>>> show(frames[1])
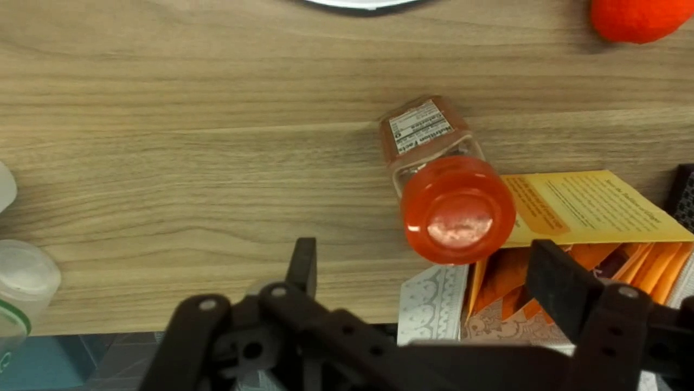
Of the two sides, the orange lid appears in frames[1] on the right.
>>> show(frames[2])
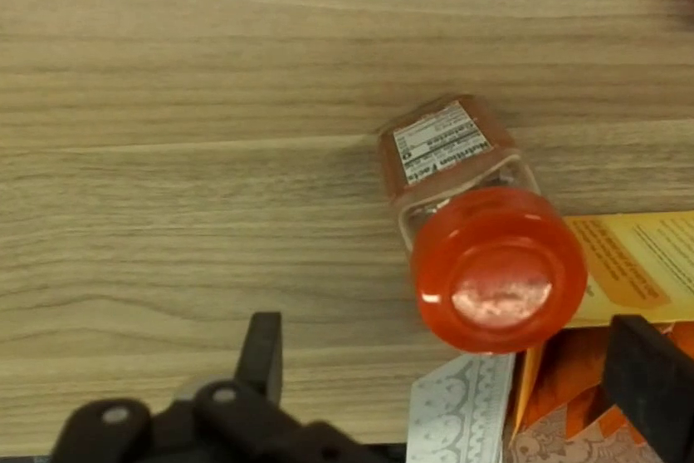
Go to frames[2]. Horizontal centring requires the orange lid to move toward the left.
